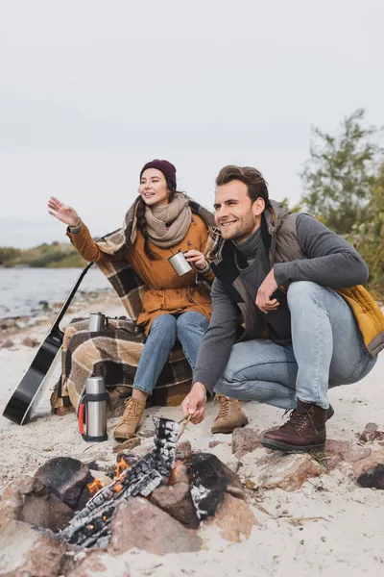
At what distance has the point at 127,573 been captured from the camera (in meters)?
2.13

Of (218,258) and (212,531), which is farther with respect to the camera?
(218,258)

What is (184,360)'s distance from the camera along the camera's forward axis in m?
4.41

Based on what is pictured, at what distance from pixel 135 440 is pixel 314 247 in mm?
1539

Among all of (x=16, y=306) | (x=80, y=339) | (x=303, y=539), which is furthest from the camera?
(x=16, y=306)

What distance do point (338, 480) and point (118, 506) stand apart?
1.04 m

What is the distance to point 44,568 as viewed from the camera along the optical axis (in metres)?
2.14

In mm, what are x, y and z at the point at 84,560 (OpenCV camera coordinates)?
(-375, 950, 2180)

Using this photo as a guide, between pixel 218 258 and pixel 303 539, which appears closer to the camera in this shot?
pixel 303 539

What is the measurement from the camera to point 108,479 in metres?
2.74

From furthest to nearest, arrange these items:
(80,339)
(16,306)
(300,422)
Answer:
1. (16,306)
2. (80,339)
3. (300,422)

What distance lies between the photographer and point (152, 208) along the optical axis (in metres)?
4.38

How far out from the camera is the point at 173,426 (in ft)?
8.50

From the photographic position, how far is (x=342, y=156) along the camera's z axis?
1548 centimetres

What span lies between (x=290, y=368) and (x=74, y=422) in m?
1.74

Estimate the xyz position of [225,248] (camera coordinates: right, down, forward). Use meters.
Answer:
(0.17, -0.21, 3.29)

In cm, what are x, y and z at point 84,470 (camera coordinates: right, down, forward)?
(-47, 79, 269)

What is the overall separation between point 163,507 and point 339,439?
1.24 m

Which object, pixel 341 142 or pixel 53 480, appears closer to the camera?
pixel 53 480

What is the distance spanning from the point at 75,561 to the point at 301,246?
5.75 feet

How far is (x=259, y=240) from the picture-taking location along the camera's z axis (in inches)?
124

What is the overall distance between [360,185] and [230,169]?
12825mm

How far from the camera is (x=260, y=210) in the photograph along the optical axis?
313 centimetres
